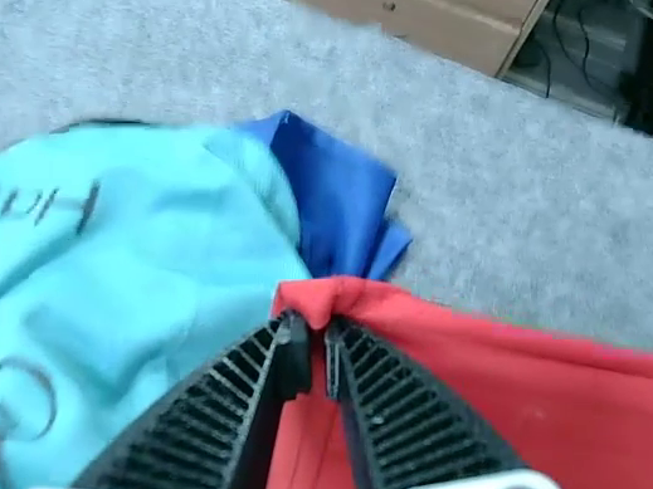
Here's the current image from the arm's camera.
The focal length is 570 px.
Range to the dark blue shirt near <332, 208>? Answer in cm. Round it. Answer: It's roughly 28 cm from the lens.
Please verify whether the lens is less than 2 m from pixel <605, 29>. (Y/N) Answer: Y
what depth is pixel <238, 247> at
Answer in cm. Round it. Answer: 21 cm, roughly.
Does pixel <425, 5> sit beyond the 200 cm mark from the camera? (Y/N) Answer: N
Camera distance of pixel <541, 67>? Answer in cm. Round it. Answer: Close to 118 cm.
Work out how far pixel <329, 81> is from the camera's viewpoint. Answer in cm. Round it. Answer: 31 cm.
